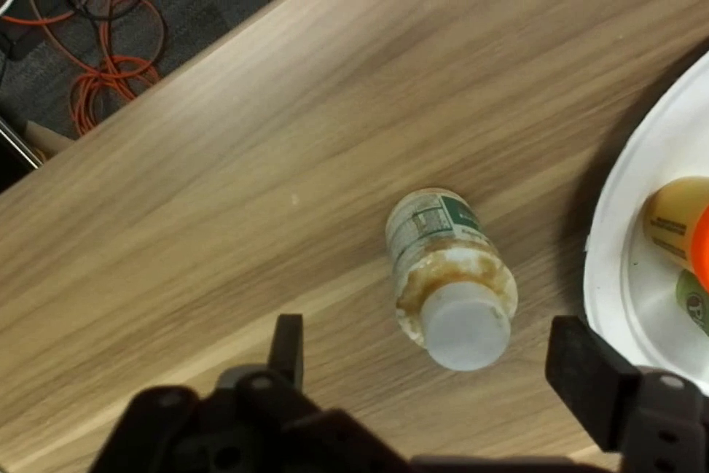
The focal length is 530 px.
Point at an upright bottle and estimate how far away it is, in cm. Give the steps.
Pixel: (443, 248)
Edge pixels: (395, 314), (496, 250)
Size in pixels = √((496 - 395)² + (314 - 250)²) = 120 px
Real size ≈ 4.0 cm
Distance = focal length · real size / size in pixels = 530 · 4.0 / 120 = 17.7 cm
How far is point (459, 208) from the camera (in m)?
0.219
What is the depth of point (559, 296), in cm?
26.5
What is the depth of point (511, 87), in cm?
22.5
